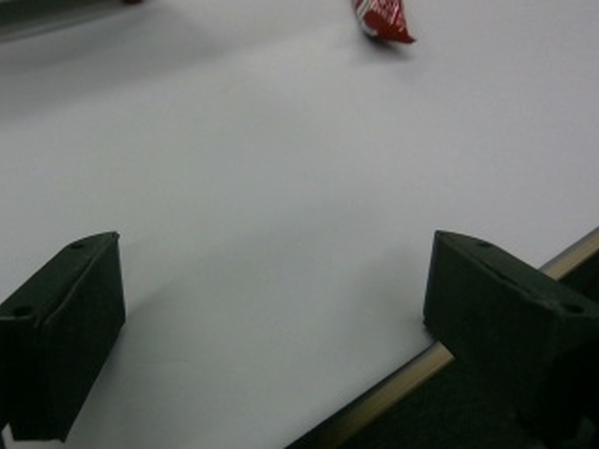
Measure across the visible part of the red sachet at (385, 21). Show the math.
Actual size ≈ 1.9 cm
Endpoints: (360, 21), (405, 21)
Apparent size = 405 - 360 = 45 px
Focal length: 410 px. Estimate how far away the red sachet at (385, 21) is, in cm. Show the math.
Depth = focal length × actual size / apparent size = 410 × 1.9 / 45 = 17.3 cm
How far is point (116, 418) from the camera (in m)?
0.08
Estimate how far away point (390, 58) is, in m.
0.19
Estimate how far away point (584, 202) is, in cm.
13.1
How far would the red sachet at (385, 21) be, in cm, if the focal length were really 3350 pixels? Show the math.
Depth = focal length × actual size / apparent size = 3350 × 1.9 / 45 = 141.4 cm
